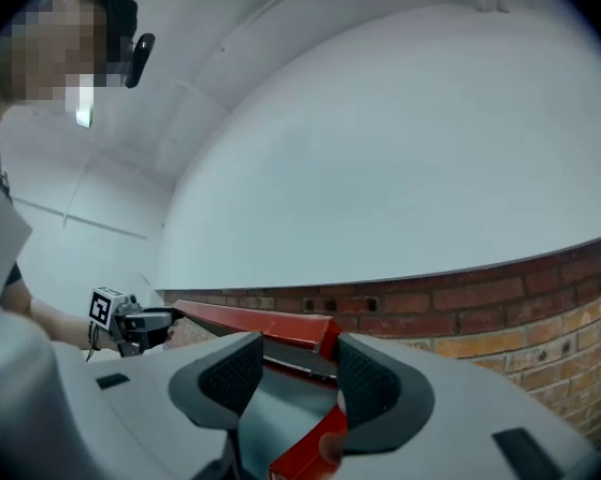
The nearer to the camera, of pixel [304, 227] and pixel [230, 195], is pixel [304, 227].
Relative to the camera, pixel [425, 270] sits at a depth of 0.23 m.
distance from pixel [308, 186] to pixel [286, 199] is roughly 0.08 m
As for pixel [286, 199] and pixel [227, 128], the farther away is pixel [227, 128].
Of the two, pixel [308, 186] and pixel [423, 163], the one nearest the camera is pixel [423, 163].
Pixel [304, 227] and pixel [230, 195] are 0.52 m apart.
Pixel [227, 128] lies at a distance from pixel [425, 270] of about 1.69 m.
